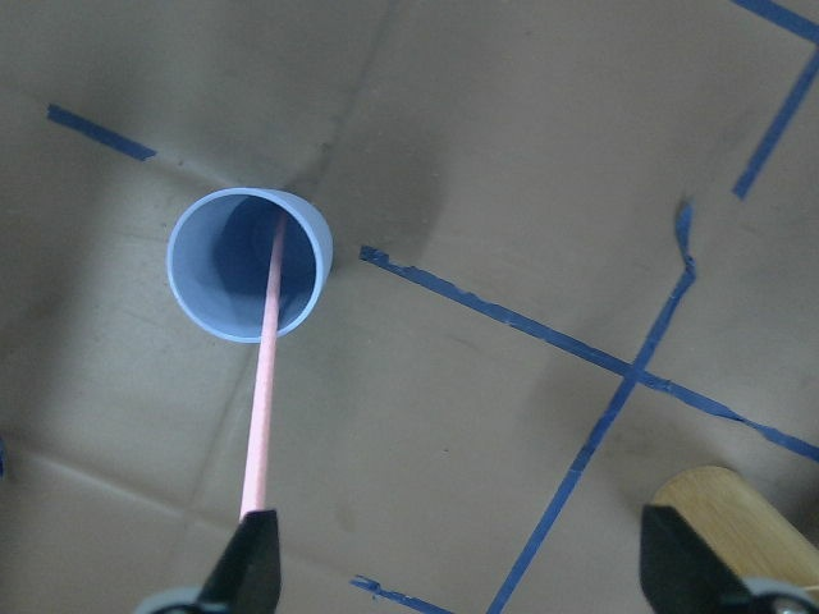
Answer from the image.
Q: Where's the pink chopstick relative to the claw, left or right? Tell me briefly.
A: Looks like left.
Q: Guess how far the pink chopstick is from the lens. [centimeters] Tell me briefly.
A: About 27.1 centimeters.
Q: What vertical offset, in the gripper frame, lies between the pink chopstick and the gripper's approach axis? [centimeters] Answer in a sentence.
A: Shift 0.9 centimeters up to line up.
